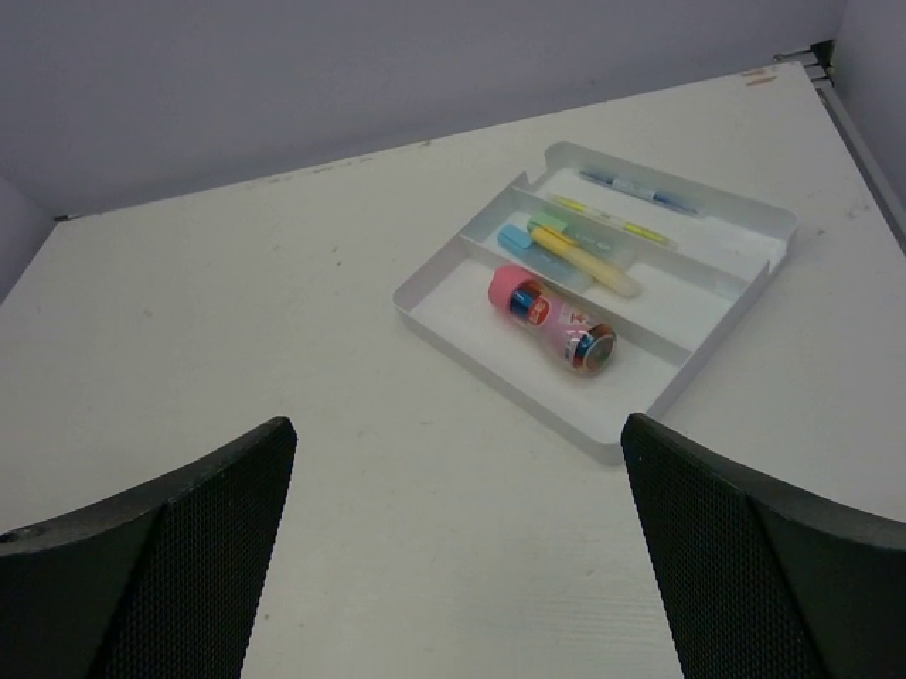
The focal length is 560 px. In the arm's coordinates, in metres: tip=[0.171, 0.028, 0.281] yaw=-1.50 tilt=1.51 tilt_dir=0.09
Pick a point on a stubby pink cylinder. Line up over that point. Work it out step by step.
Stubby pink cylinder: pixel (552, 318)
Spot straight below the gripper: (588, 613)
Error right in the image ≈ 0.004 m
Error up in the image ≈ 0.214 m
Image right, in the arm's axes = (cos(yaw), sin(yaw)) = (cos(-1.50), sin(-1.50)) = (0.071, -0.997)
Image up, in the arm's axes = (-sin(yaw), cos(yaw)) = (0.997, 0.071)
Move = error right × image right + error up × image up = 0.004 × (0.071, -0.997) + 0.214 × (0.997, 0.071) = (0.214, 0.011) m
New position = tip + move = (0.171, 0.028) + (0.214, 0.011) = (0.385, 0.039) m
Length of the move = √(0.214² + 0.011²) = 0.214 m
Already lined up (within 0.02 m)? 0.214 ≥ 0.02, so no
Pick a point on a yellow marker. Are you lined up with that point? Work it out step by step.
Yellow marker: pixel (583, 258)
Spot straight below the gripper: (588, 613)
Error right in the image ≈ 0.036 m
Error up in the image ≈ 0.298 m
Image right, in the arm's axes = (cos(yaw), sin(yaw)) = (cos(-1.50), sin(-1.50)) = (0.071, -0.997)
Image up, in the arm's axes = (-sin(yaw), cos(yaw)) = (0.997, 0.071)
Move = error right × image right + error up × image up = 0.036 × (0.071, -0.997) + 0.298 × (0.997, 0.071) = (0.300, -0.015) m
New position = tip + move = (0.171, 0.028) + (0.300, -0.015) = (0.471, 0.013) m
Length of the move = √(0.300² + (-0.015)²) = 0.300 m
Lined up (within 0.02 m)? 0.300 ≥ 0.02, so no
